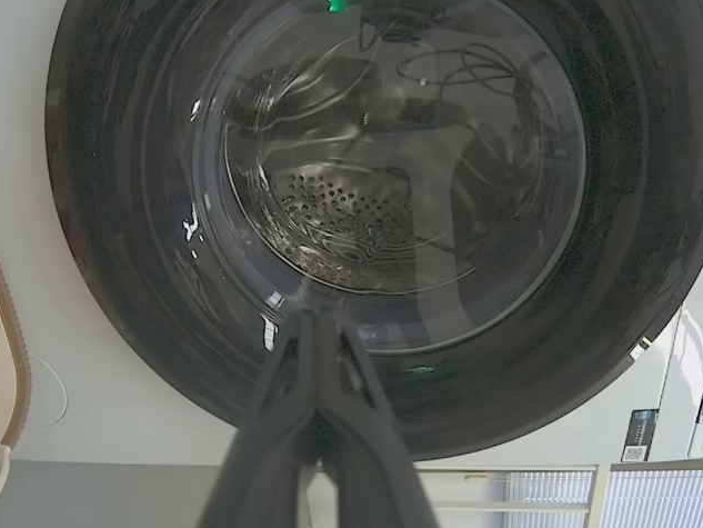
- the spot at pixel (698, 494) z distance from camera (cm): 170.3
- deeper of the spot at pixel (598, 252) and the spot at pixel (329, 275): spot at pixel (329, 275)
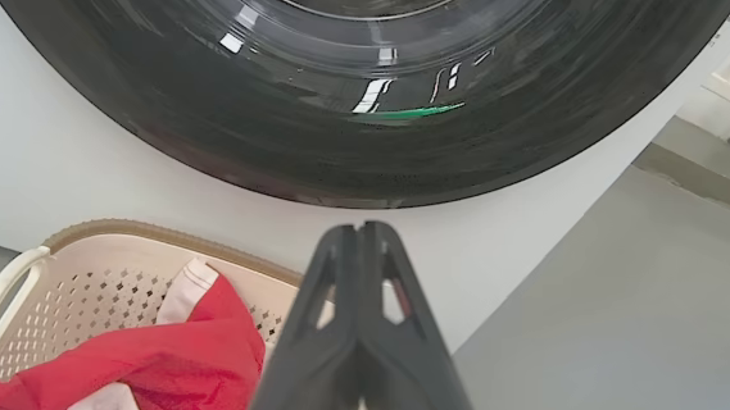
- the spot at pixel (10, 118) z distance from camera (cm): 44.3
